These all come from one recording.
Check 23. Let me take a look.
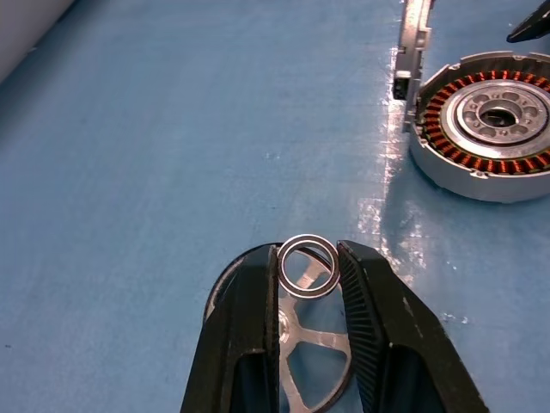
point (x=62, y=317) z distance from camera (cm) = 20.9
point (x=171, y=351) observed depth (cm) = 18.8
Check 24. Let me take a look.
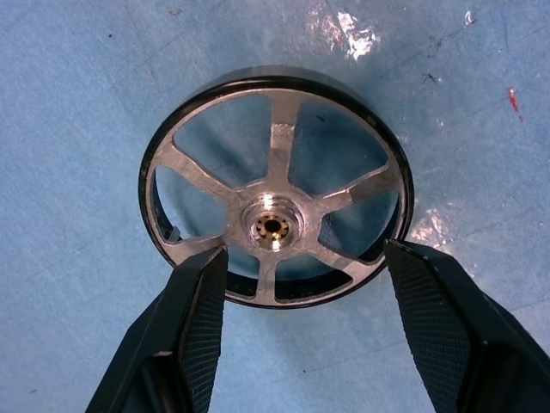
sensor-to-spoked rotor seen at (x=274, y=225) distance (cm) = 11.2
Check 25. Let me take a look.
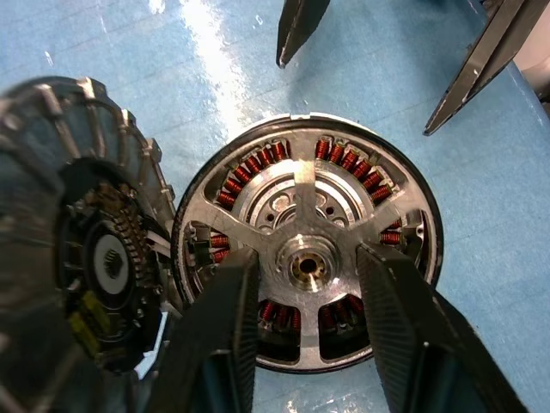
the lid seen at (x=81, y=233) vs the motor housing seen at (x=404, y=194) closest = lid
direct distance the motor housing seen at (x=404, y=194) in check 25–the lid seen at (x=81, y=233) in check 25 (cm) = 8.8
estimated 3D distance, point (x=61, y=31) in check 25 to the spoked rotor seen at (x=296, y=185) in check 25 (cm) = 18.1
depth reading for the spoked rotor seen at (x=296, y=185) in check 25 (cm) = 10.0
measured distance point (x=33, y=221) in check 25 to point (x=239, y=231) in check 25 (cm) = 5.1
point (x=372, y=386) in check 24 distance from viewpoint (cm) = 15.8
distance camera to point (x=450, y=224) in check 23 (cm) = 18.7
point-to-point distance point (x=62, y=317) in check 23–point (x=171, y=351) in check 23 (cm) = 7.9
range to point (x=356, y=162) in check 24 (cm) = 11.7
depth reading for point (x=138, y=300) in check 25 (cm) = 9.9
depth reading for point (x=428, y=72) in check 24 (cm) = 10.3
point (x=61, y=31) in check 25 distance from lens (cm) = 18.8
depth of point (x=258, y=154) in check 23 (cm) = 24.3
